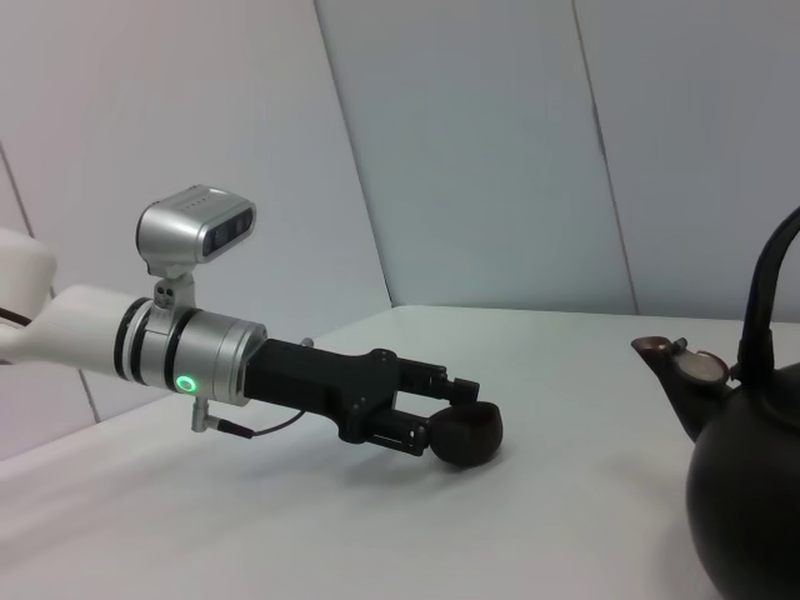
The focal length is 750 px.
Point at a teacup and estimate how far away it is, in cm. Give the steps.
Position in the image: (470, 431)
Edge pixels: (429, 441), (501, 430)
Apparent span = √((501 − 429)² + (441 − 430)²) = 73 px
Actual span ≈ 4.7 cm
Distance from the camera = focal length × actual span ÷ apparent span = 750 × 4.7 ÷ 73 = 48.3 cm
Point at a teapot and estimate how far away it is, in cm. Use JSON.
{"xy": [750, 513], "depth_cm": 25.4}
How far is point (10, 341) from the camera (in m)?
0.479
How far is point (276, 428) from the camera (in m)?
0.649
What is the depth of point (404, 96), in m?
0.886
